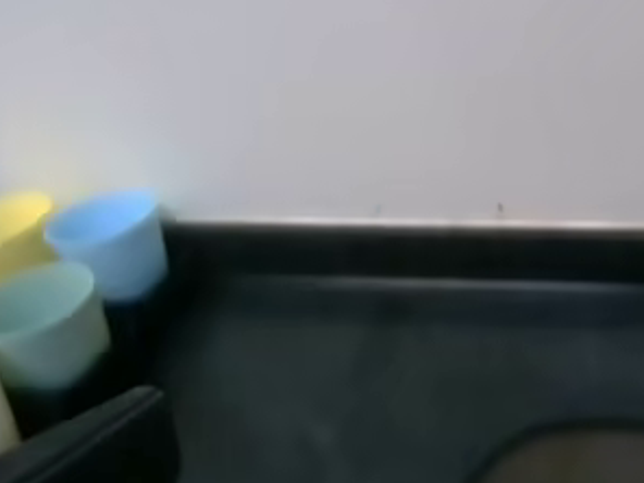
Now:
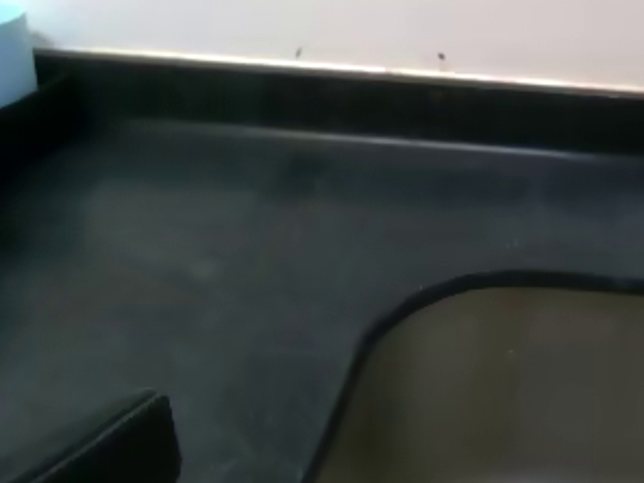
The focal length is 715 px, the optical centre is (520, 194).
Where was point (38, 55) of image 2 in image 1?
[165, 231]
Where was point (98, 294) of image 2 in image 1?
[245, 464]
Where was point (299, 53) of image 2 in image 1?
[377, 211]
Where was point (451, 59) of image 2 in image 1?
[508, 209]
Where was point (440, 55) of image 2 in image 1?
[499, 205]
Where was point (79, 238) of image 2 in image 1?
[220, 406]
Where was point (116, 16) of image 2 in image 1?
[224, 194]
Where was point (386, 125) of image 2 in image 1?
[455, 268]
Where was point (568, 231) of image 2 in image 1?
[619, 373]
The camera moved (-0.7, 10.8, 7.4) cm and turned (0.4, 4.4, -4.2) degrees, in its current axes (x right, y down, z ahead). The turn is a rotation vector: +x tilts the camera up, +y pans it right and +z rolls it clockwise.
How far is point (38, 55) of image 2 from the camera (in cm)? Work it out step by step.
In image 1: (165, 231)
Lens distortion: small
Corrected for the turn = (165, 231) rotated by (-0.4, -4.4, 4.2) degrees = (92, 208)
Shift in y = 208 - 55 = 153 px
Pixels from centre = 208 - 194 = 14 px
Depth = (focal length × move down - pixels from centre × move ahead) / shift = (715 × 10.8 - 14 × 7.4) / 153 = (7722 - 103.6) / 153 = 7618.4 / 153 = 49.8 cm
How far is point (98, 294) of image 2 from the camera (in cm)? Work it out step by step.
In image 1: (245, 464)
Lens distortion: small
Corrected for the turn = (245, 464) rotated by (-0.4, -4.4, 4.2) degrees = (159, 455)
Shift in y = 455 - 294 = 161 px
Pixels from centre = 455 - 194 = 261 px
Depth = (focal length × move down - pixels from centre × move ahead) / shift = (715 × 10.8 - 261 × 7.4) / 161 = (7722 - 1931.4) / 161 = 5790.6 / 161 = 36.0 cm
